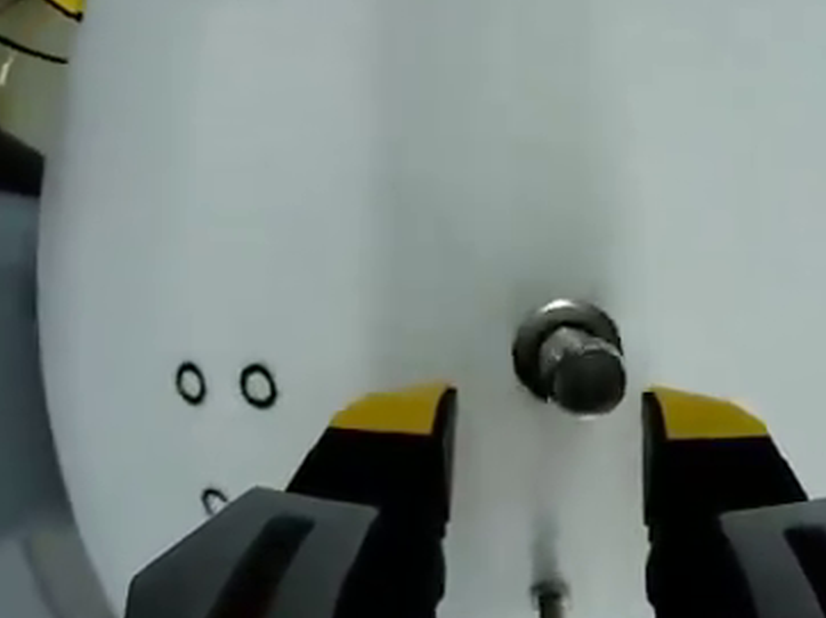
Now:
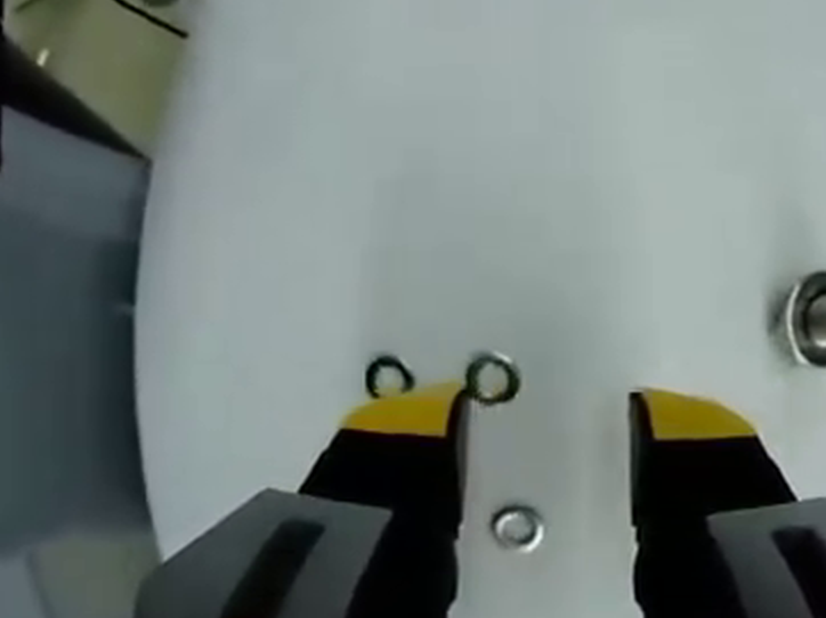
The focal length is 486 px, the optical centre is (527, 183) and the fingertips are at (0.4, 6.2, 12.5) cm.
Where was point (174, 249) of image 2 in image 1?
[64, 283]
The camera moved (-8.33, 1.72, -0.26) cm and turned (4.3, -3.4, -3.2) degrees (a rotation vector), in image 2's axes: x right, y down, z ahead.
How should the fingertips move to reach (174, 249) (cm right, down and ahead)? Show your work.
Match in image 1: (64, 283)
Lens distortion: too large to triangulate
Depth by eye ≈ 17.3 cm
Right of the camera ≈ -15.7 cm
Down from the camera ≈ 3.0 cm
From the fingertips = (right, down, depth) - fingertips = (-15.7, 3.0, 17.3) - (0.4, 6.2, 12.5) = (-16.1, -3.2, 4.8) cm
If I closed now, would that point be between the fingertips? no
